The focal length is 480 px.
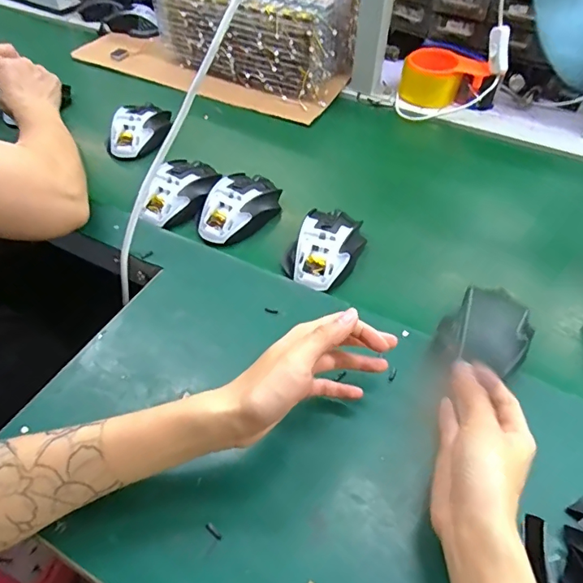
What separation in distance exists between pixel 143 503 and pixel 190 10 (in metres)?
0.70

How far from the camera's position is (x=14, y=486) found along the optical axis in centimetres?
30.3

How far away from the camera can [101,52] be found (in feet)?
2.78

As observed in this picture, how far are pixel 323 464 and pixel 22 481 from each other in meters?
0.21

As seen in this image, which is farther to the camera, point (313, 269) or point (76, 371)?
point (313, 269)

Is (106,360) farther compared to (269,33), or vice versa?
(269,33)

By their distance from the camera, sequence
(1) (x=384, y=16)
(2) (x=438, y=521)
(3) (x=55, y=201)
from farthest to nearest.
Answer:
(1) (x=384, y=16)
(3) (x=55, y=201)
(2) (x=438, y=521)

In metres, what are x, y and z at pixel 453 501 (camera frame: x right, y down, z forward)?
(0.101, 0.131, 0.298)

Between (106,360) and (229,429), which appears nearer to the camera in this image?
(229,429)

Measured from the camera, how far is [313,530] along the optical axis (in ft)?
1.11

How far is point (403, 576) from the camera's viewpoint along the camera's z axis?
31.5cm

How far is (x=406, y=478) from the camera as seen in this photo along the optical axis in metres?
0.36

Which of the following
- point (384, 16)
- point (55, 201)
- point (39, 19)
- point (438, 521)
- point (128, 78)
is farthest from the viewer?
point (39, 19)

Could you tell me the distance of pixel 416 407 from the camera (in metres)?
0.40

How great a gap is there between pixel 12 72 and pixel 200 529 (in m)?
0.60

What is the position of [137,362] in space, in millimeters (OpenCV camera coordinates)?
(-144, 66, 445)

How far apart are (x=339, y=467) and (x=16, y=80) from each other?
60.9cm

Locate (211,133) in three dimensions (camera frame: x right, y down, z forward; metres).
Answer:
(-0.119, -0.235, 0.707)

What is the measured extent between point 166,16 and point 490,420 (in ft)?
2.54

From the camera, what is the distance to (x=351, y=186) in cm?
70.7

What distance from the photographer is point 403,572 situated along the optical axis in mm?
316

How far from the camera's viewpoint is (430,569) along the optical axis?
31.6 centimetres

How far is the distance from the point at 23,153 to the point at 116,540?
37.0 centimetres
